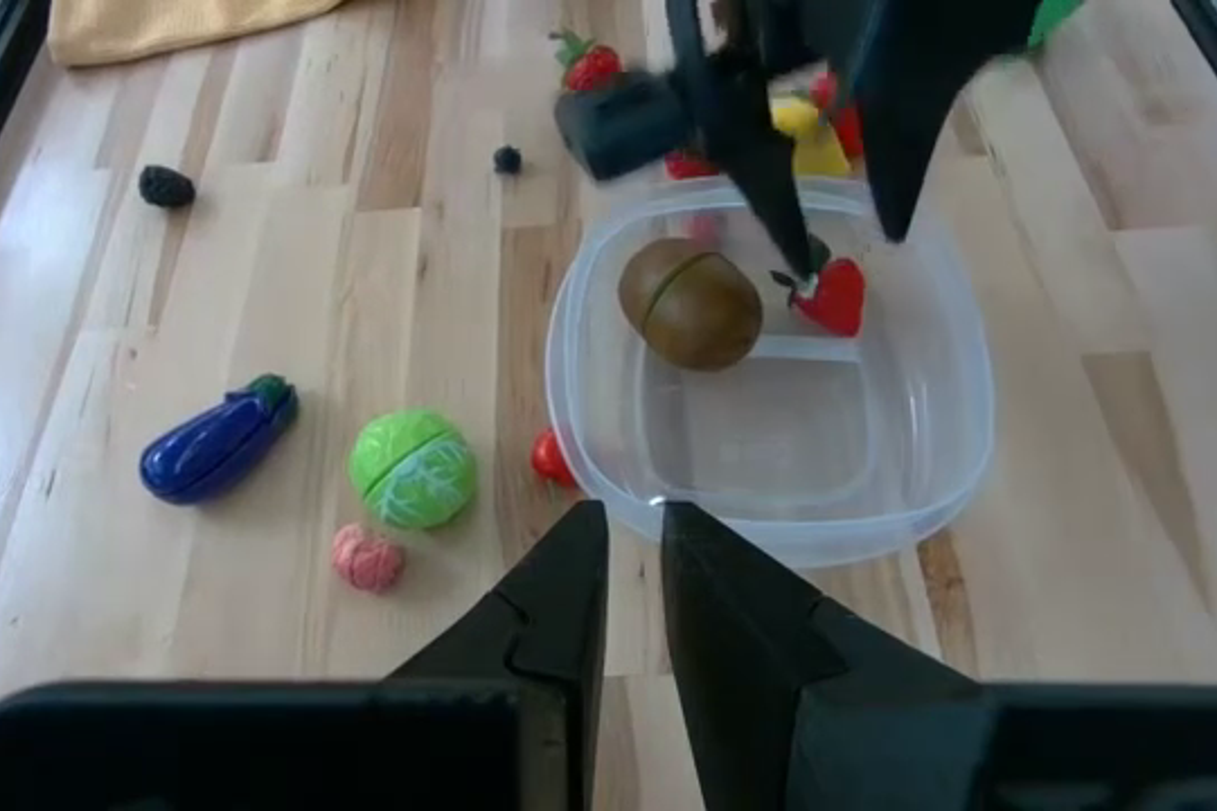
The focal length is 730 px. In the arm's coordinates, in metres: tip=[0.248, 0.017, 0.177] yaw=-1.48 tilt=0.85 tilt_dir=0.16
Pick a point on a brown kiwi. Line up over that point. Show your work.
Brown kiwi: pixel (693, 305)
Going straight down, the gripper lands at: (650, 703)
Error right in the image ≈ 0.024 m
Error up in the image ≈ 0.155 m
Image right, in the arm's axes = (cos(yaw), sin(yaw)) = (cos(-1.48), sin(-1.48)) = (0.091, -0.996)
Image up, in the arm's axes = (-sin(yaw), cos(yaw)) = (0.996, 0.091)
Move = error right × image right + error up × image up = 0.024 × (0.091, -0.996) + 0.155 × (0.996, 0.091) = (0.157, -0.010) m
Goal = tip + move = (0.248, 0.017) + (0.157, -0.010) = (0.405, 0.007) m
Distance to move = √(0.157² + (-0.010)²) = 0.157 m
Lined up already (within 0.02 m)? 0.157 ≥ 0.02, so no
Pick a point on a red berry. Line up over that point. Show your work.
Red berry: pixel (551, 458)
Going straight down, the gripper lands at: (650, 703)
Error right in the image ≈ -0.039 m
Error up in the image ≈ 0.097 m
Image right, in the arm's axes = (cos(yaw), sin(yaw)) = (cos(-1.48), sin(-1.48)) = (0.091, -0.996)
Image up, in the arm's axes = (-sin(yaw), cos(yaw)) = (0.996, 0.091)
Move = error right × image right + error up × image up = -0.039 × (0.091, -0.996) + 0.097 × (0.996, 0.091) = (0.093, 0.048) m
Goal = tip + move = (0.248, 0.017) + (0.093, 0.048) = (0.341, 0.065) m
Distance to move = √(0.093² + 0.048²) = 0.105 m
Lined up already (within 0.02 m)? 0.105 ≥ 0.02, so no
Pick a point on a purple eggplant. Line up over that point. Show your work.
Purple eggplant: pixel (215, 440)
Going straight down, the gripper lands at: (650, 703)
Error right in the image ≈ -0.183 m
Error up in the image ≈ 0.103 m
Image right, in the arm's axes = (cos(yaw), sin(yaw)) = (cos(-1.48), sin(-1.48)) = (0.091, -0.996)
Image up, in the arm's axes = (-sin(yaw), cos(yaw)) = (0.996, 0.091)
Move = error right × image right + error up × image up = -0.183 × (0.091, -0.996) + 0.103 × (0.996, 0.091) = (0.086, 0.192) m
Goal = tip + move = (0.248, 0.017) + (0.086, 0.192) = (0.334, 0.209) m
Distance to move = √(0.086² + 0.192²) = 0.210 m
Lined up already (within 0.02 m)? 0.210 ≥ 0.02, so no
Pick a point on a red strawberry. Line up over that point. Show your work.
Red strawberry: pixel (832, 293)
Going straight down, the gripper lands at: (650, 703)
Error right in the image ≈ 0.089 m
Error up in the image ≈ 0.169 m
Image right, in the arm's axes = (cos(yaw), sin(yaw)) = (cos(-1.48), sin(-1.48)) = (0.091, -0.996)
Image up, in the arm's axes = (-sin(yaw), cos(yaw)) = (0.996, 0.091)
Move = error right × image right + error up × image up = 0.089 × (0.091, -0.996) + 0.169 × (0.996, 0.091) = (0.176, -0.073) m
Goal = tip + move = (0.248, 0.017) + (0.176, -0.073) = (0.424, -0.056) m
Distance to move = √(0.176² + (-0.073)²) = 0.191 m
Lined up already (within 0.02 m)? 0.191 ≥ 0.02, so no
